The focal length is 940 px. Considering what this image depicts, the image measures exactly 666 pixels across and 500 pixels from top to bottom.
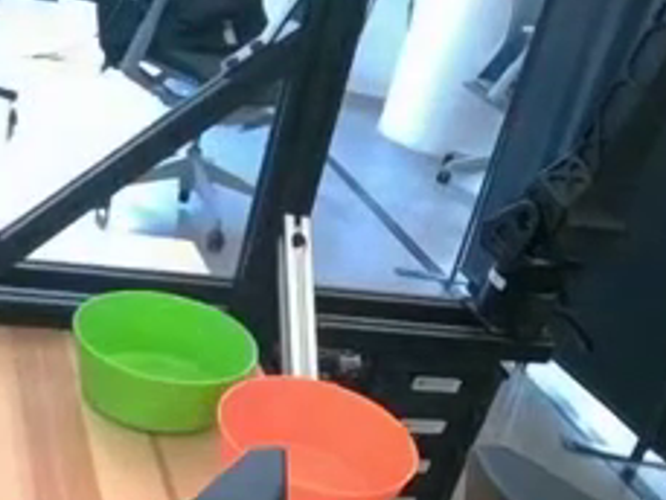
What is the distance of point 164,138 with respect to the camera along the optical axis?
638 millimetres

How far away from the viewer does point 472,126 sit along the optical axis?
4.189m

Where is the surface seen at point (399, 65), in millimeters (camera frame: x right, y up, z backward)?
(278, 776, -4111)

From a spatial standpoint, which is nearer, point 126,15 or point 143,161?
point 143,161

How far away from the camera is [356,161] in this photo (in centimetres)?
412.6

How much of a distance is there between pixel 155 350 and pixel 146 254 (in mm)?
155

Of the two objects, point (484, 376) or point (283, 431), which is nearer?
point (283, 431)

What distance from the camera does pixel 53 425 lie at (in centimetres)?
55.5

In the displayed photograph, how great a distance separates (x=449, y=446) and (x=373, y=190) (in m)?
3.127

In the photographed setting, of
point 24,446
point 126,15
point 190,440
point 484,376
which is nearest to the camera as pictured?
point 24,446

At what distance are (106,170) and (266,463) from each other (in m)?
0.562

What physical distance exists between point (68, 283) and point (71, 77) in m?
3.154

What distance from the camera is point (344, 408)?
1.936 ft

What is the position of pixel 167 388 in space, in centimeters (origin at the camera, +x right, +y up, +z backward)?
(-10.1, -8.5, -56.5)

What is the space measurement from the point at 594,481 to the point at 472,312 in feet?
5.762

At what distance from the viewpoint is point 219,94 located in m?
0.636

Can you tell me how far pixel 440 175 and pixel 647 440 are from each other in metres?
1.957

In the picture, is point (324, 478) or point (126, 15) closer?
point (324, 478)

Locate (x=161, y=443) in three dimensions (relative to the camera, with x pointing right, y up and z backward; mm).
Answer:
(-106, -119, -569)

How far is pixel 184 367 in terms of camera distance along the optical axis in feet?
2.106

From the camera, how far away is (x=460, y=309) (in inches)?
32.94

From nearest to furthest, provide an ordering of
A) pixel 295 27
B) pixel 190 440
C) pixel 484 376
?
pixel 190 440, pixel 295 27, pixel 484 376

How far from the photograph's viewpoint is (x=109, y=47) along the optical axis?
3037 millimetres
